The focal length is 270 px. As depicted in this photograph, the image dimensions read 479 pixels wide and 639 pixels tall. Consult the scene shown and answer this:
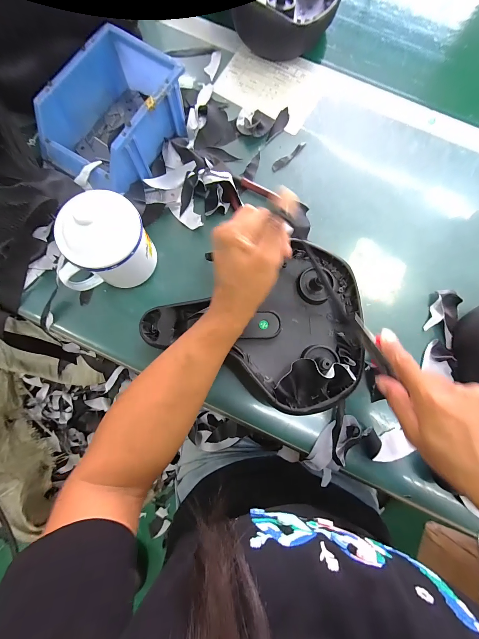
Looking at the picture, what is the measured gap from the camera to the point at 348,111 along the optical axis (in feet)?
1.352

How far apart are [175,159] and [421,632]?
0.496 metres

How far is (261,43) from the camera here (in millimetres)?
416

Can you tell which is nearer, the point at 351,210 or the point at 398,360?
the point at 398,360

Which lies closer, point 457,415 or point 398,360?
point 457,415

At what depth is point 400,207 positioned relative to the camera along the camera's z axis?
0.399 metres

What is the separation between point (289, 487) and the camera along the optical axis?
49.3 centimetres

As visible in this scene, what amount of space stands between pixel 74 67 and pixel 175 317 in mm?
333

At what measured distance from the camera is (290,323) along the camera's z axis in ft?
1.008

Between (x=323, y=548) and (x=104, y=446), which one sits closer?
(x=323, y=548)

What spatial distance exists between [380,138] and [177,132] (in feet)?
1.005

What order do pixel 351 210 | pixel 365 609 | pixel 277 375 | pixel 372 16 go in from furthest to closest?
pixel 372 16 > pixel 351 210 > pixel 277 375 > pixel 365 609

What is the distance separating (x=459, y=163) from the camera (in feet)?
1.306

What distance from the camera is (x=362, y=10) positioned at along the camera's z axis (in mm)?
462

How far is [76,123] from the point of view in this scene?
36.5 cm

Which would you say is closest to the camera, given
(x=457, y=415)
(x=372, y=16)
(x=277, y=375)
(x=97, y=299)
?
(x=457, y=415)

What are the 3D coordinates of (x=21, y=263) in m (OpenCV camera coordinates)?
(-0.275, -0.071, 0.338)

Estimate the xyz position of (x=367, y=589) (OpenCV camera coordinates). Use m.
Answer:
(0.076, 0.161, 0.160)

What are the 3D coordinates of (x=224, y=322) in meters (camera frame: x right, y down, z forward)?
(-0.014, 0.003, 0.238)

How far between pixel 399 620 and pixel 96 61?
0.601 metres

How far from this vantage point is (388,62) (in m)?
0.463

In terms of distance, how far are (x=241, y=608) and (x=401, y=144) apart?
55.3 centimetres

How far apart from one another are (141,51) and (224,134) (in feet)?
0.432
